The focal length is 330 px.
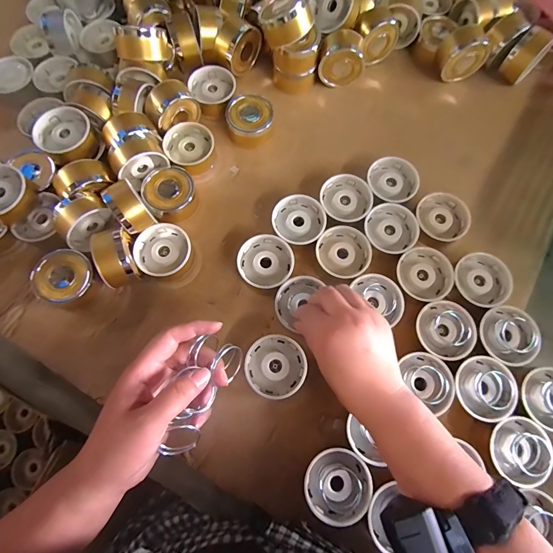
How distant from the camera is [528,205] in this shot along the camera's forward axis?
45.2 centimetres

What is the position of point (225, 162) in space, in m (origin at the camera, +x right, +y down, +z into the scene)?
(-0.073, -0.163, 0.467)

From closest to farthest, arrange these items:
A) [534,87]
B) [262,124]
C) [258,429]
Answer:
[258,429], [262,124], [534,87]

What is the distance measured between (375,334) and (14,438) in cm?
70.4

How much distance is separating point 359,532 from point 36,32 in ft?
2.621

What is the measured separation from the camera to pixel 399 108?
50.0cm

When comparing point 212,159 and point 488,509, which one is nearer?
point 488,509

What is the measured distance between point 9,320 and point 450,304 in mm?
531

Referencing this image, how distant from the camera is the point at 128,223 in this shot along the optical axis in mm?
395

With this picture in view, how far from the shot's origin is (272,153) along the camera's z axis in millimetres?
475

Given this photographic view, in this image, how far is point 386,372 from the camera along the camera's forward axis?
0.948 feet

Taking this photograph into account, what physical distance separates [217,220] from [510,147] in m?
0.435

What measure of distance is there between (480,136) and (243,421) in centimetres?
51.4

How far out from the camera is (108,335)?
0.404m

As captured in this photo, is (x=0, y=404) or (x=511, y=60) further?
(x=0, y=404)

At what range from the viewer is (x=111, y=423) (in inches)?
9.83

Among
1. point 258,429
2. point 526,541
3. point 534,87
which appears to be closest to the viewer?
point 526,541

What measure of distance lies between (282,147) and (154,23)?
0.874ft

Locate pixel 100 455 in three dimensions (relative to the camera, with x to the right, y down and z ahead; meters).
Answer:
(-0.131, 0.132, 0.243)

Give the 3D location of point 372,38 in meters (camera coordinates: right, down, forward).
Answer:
(0.139, -0.345, 0.477)

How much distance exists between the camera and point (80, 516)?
0.815 ft

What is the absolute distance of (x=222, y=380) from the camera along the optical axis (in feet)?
0.950

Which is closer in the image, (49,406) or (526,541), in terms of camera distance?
(526,541)
